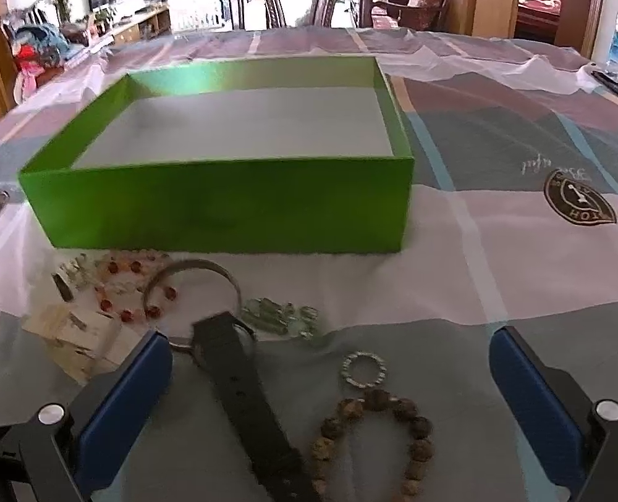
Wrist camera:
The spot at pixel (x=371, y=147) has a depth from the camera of 34.3 cm.
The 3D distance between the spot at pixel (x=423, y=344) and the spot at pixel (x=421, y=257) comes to 6.7 cm.
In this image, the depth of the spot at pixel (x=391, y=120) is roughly 26.5 cm.
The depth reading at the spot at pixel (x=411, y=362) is 19.2 cm.
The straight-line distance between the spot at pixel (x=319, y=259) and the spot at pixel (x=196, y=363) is 10.4 cm.
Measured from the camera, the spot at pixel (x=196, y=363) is 19.6 cm away.
